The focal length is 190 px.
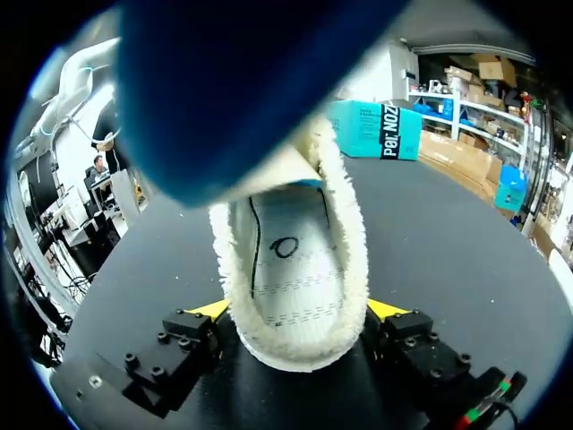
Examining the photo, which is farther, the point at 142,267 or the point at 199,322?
the point at 142,267

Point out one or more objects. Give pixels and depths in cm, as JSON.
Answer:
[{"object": "shoebox", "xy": [376, 130], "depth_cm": 38.2}, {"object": "fleecy collar", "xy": [354, 260], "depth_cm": 8.1}]

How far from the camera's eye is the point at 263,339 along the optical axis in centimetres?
6.5

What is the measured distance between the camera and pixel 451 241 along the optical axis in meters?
0.161

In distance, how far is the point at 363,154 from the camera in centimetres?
41.9

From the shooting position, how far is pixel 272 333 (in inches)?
2.63

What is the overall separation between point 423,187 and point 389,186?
0.078 m

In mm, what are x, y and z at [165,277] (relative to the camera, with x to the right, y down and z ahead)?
(-124, 46, 139)

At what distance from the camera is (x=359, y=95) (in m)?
2.418

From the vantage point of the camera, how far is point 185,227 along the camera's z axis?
0.205 metres

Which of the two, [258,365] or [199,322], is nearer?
[199,322]

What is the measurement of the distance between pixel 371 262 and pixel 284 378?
0.113 metres

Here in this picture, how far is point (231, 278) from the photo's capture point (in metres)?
0.080

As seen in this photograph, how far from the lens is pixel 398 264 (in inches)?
5.66

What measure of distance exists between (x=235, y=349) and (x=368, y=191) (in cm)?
25.9

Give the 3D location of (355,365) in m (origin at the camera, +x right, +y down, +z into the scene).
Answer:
(0.033, 0.078, 0.083)

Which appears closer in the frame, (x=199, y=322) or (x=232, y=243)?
(x=199, y=322)

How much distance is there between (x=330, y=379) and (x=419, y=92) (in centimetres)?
347.4
